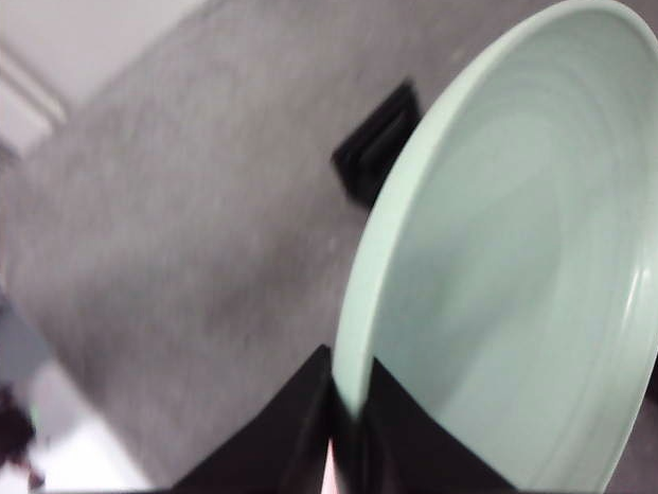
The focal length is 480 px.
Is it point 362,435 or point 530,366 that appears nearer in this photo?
point 362,435

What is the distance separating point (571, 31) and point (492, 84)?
0.03 meters

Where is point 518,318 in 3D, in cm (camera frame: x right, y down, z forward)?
(6.3, 2.4, 15.9)

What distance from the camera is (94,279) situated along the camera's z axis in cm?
56.7

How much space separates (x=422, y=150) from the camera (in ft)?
0.28

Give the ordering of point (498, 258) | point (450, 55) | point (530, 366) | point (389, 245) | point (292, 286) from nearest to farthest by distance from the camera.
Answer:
point (389, 245) → point (498, 258) → point (530, 366) → point (292, 286) → point (450, 55)

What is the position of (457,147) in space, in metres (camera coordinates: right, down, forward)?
(0.031, -0.024, 0.115)

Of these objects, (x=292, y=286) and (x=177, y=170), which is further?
(x=177, y=170)

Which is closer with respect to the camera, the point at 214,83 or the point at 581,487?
the point at 581,487

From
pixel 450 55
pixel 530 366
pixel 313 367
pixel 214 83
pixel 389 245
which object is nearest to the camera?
pixel 389 245

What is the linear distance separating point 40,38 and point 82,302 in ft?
3.28

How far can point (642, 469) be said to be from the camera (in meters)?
0.36

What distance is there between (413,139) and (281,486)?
6.3 cm

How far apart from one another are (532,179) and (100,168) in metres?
0.63

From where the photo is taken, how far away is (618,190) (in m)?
0.17

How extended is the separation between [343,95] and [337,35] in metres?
0.11

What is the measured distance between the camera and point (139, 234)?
1.903ft

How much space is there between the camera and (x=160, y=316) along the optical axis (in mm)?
522

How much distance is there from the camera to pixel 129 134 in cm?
66.3

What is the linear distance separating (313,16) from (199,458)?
57.7 cm

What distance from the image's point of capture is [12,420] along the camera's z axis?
47.6 centimetres

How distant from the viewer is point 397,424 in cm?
8.3

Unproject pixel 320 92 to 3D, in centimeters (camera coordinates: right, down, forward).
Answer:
(-1.1, -19.6, 60.8)
